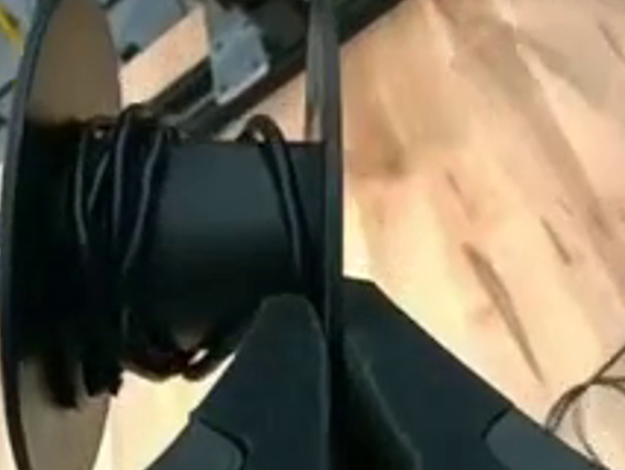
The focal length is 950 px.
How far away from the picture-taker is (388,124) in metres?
0.632

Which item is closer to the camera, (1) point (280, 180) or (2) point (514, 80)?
(1) point (280, 180)

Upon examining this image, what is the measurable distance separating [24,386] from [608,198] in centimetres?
43.3

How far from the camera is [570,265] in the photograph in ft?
1.620

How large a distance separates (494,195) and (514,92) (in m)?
0.072

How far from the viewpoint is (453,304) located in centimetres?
52.8

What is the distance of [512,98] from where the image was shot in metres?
0.577

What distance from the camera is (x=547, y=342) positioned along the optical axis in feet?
1.575

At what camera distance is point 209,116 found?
74.0 centimetres

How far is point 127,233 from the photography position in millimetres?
125

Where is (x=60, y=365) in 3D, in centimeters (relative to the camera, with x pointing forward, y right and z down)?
(11.9, -3.2, 1.6)

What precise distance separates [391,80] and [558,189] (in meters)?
0.172

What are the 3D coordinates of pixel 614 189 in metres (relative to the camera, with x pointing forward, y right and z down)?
(0.500, 0.154, -0.024)

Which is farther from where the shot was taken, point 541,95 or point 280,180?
point 541,95

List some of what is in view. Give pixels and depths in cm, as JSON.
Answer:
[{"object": "small black spool", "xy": [162, 248], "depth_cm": 12.5}]

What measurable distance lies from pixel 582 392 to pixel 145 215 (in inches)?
14.56

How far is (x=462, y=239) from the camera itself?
0.545 metres
